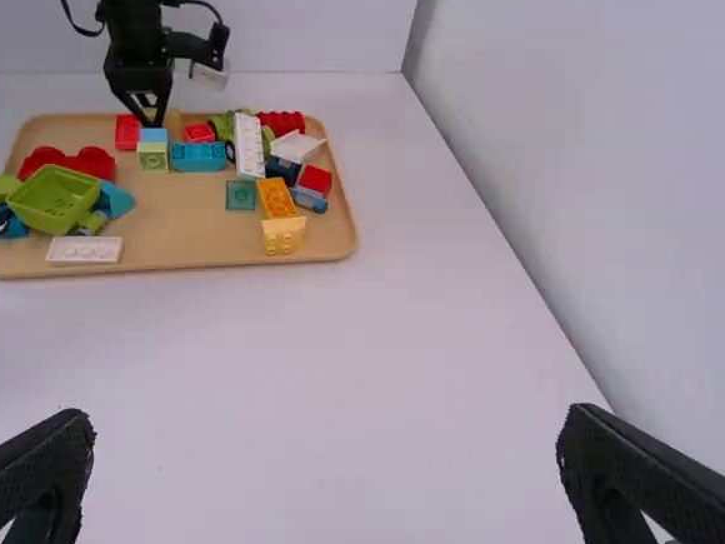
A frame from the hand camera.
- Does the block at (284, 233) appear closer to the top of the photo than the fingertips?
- Yes
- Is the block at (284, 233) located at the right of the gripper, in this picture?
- No
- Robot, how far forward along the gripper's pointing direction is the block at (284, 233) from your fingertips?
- 38.9 cm
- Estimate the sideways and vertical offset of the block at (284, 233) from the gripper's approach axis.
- Left: 4.6 cm / down: 12.6 cm
